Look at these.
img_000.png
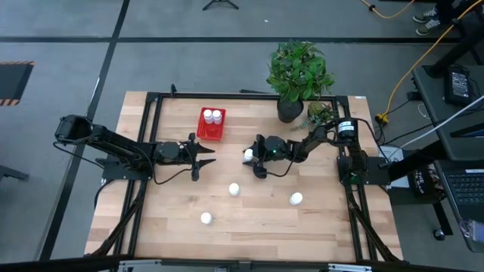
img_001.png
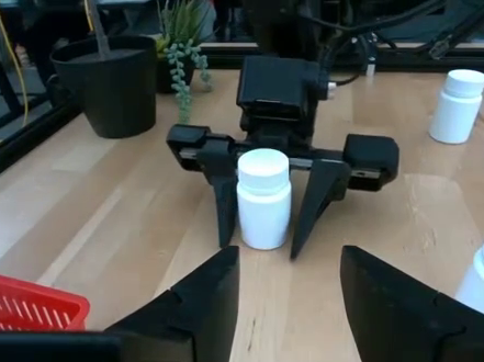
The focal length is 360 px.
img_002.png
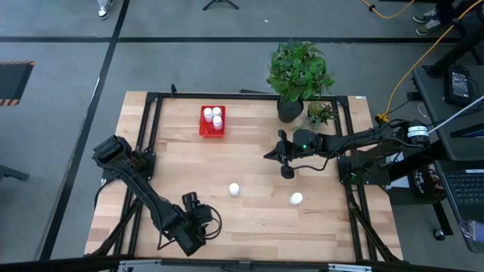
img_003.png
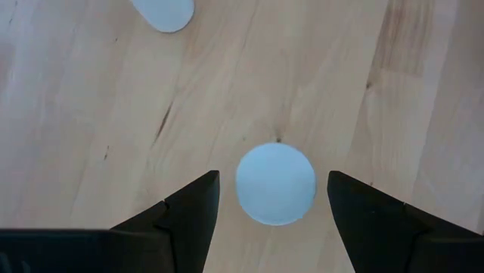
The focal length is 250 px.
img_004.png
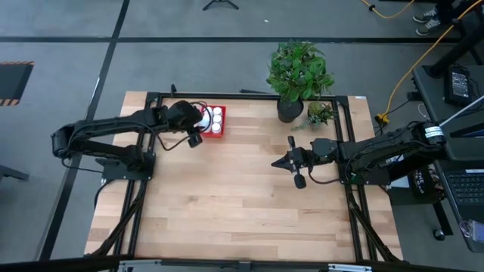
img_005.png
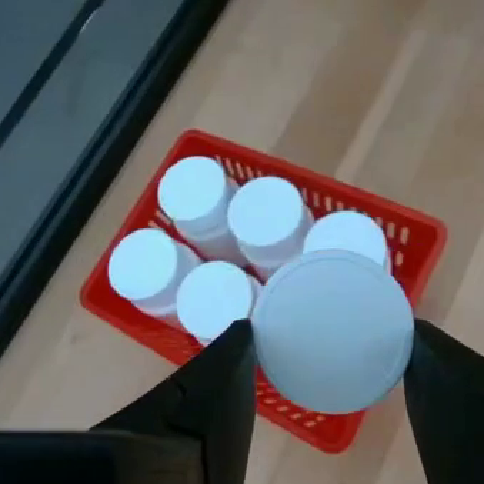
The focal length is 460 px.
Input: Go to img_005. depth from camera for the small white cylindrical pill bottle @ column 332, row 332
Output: 9.5 cm
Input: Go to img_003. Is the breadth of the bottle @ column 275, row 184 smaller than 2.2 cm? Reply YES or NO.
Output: NO
